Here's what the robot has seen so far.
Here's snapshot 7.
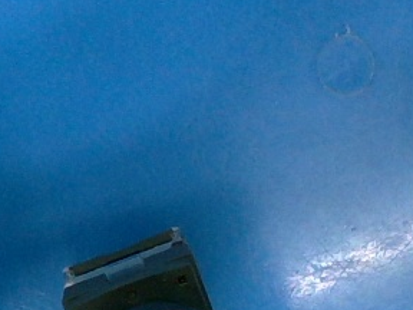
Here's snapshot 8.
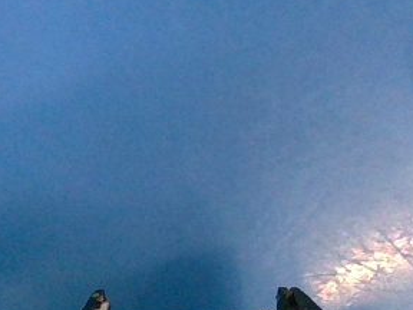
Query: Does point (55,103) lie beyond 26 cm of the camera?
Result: No.
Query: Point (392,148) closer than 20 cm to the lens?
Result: Yes.
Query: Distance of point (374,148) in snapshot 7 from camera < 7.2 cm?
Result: No.
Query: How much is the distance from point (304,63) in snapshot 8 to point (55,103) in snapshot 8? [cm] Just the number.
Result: 5.2
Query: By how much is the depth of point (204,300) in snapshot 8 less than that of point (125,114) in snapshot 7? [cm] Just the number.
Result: 3.0
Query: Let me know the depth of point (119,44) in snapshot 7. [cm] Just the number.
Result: 14.8
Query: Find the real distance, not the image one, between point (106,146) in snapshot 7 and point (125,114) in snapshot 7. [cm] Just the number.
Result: 1.0
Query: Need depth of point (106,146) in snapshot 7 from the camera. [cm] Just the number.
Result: 14.7
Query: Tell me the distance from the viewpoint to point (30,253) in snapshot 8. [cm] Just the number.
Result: 11.4
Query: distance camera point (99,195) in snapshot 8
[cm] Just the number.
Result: 11.7
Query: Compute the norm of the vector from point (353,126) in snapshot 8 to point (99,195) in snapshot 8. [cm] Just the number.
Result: 5.4
